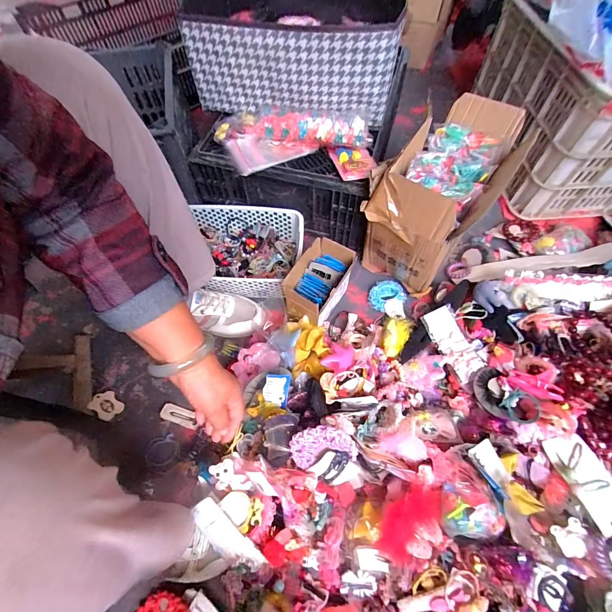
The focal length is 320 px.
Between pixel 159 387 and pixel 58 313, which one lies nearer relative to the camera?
pixel 159 387

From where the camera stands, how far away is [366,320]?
2.262 feet

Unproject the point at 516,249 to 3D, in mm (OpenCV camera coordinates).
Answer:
(498, -133, 756)

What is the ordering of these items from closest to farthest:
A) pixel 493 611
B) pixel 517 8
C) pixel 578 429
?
pixel 493 611
pixel 578 429
pixel 517 8

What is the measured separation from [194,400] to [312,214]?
1.661ft

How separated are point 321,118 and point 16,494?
0.70m

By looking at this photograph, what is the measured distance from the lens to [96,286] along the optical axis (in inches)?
11.63

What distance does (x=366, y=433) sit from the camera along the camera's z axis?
510mm

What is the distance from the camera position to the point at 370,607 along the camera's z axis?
1.505 feet

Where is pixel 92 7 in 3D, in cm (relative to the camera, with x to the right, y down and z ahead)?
(-71.0, -99.1, 106.2)

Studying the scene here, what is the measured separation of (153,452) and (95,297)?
0.38 meters

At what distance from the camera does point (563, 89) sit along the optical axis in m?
0.66

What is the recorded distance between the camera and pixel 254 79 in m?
0.65

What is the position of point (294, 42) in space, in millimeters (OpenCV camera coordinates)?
(-21, -466, 564)

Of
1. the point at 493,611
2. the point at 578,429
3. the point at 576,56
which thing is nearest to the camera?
the point at 493,611

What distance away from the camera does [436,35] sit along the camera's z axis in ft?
3.77

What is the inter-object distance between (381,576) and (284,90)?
2.877ft

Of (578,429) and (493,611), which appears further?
(578,429)

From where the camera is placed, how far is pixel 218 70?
0.65 meters

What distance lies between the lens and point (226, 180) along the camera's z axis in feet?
2.33

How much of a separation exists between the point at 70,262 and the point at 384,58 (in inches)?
24.07

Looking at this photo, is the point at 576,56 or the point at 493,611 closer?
the point at 493,611

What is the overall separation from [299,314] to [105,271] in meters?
0.38
